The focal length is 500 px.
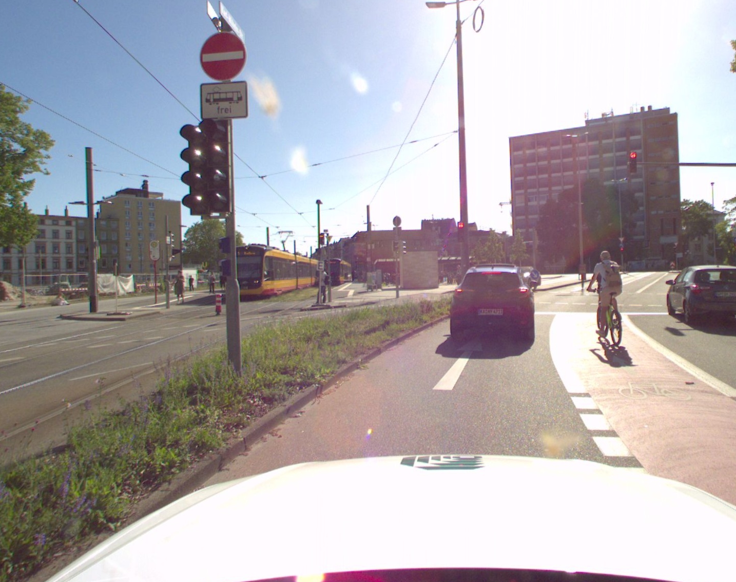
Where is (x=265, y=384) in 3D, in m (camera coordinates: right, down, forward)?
(-1.13, 1.06, 6.06)

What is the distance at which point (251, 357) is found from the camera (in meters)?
7.44

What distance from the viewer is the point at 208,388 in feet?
19.9

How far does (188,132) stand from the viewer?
6.08 meters

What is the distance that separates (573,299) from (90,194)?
2169 centimetres

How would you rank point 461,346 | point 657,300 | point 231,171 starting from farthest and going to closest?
point 657,300, point 461,346, point 231,171

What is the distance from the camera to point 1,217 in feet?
161

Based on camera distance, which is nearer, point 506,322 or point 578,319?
point 506,322

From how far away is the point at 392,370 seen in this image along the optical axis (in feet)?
24.5

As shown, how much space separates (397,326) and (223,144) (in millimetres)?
6228

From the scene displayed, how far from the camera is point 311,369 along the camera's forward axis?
667 cm

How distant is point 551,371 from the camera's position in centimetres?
715

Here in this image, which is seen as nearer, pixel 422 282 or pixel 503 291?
pixel 503 291

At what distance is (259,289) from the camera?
104 feet

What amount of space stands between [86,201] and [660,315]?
76.9 feet

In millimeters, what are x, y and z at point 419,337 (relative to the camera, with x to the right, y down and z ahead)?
(1212, 994, 11020)

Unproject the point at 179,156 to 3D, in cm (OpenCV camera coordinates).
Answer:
(-212, -155, 604)

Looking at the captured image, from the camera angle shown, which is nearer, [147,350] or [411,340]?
[411,340]

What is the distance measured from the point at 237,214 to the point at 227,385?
76.4 inches

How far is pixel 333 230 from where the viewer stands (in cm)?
2590

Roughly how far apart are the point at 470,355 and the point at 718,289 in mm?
7359

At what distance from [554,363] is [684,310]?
658cm

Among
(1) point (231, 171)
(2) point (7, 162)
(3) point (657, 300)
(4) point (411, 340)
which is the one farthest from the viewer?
(2) point (7, 162)
